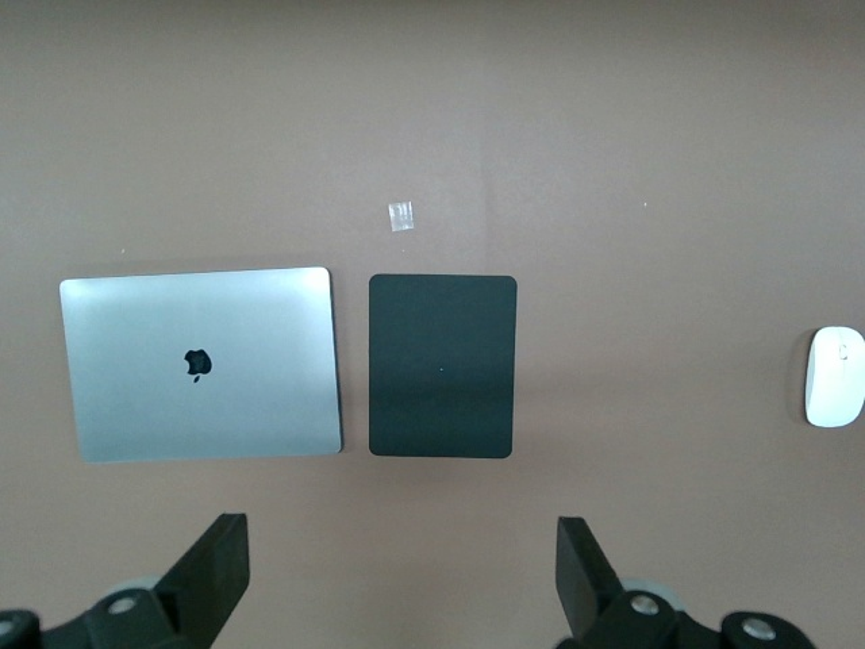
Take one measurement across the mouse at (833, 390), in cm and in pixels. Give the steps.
Real span: about 11.5 cm
Edges: (833, 326), (833, 427)
Span in pixels = 427 - 326 = 101 px
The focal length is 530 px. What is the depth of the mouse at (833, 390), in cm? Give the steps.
Distance from the camera = focal length * real span / span in pixels = 530 * 11.5 / 101 = 60.3 cm
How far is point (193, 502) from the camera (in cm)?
61.5
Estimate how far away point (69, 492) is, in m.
0.62
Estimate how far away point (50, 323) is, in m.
0.60
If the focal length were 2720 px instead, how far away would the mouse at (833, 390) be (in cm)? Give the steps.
Distance from the camera = focal length * real span / span in pixels = 2720 * 11.5 / 101 = 309.7 cm
